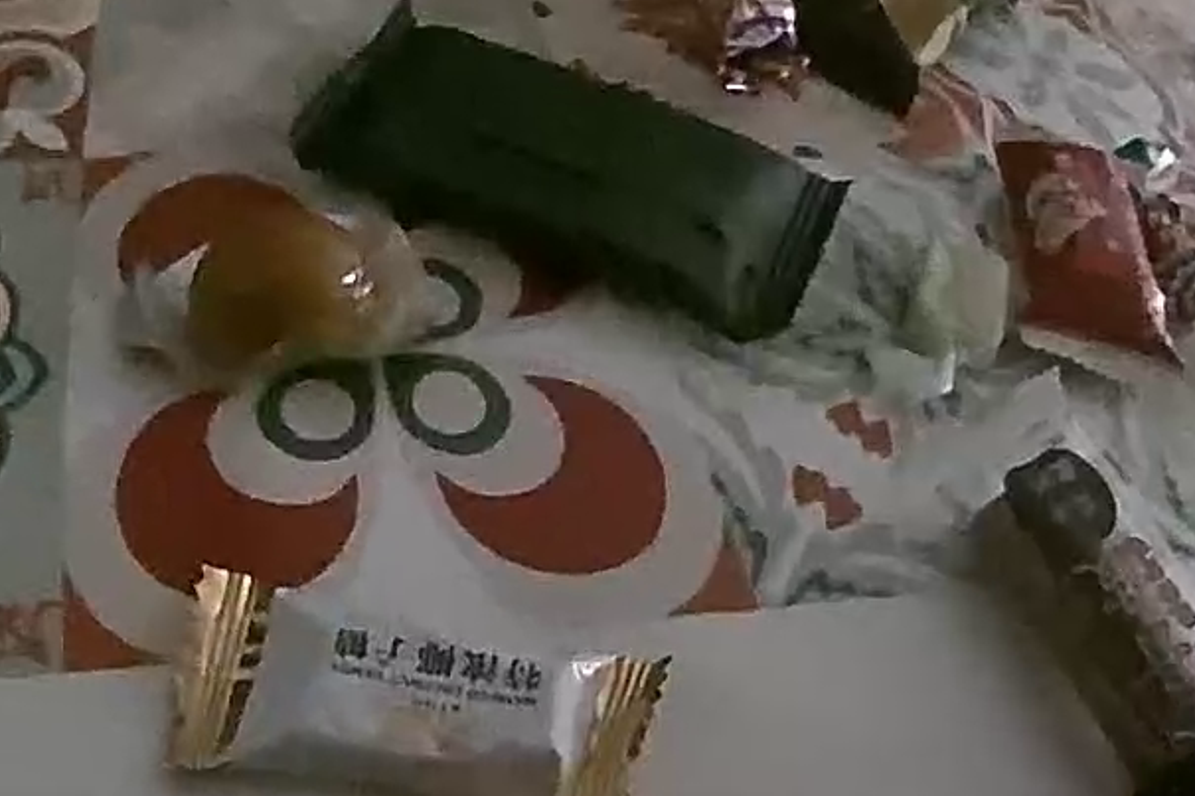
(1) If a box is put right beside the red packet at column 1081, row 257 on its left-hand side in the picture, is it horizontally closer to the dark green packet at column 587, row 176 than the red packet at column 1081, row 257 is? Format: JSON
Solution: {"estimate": "yes"}
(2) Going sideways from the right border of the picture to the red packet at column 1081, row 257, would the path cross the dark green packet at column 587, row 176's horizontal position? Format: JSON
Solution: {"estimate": "no"}
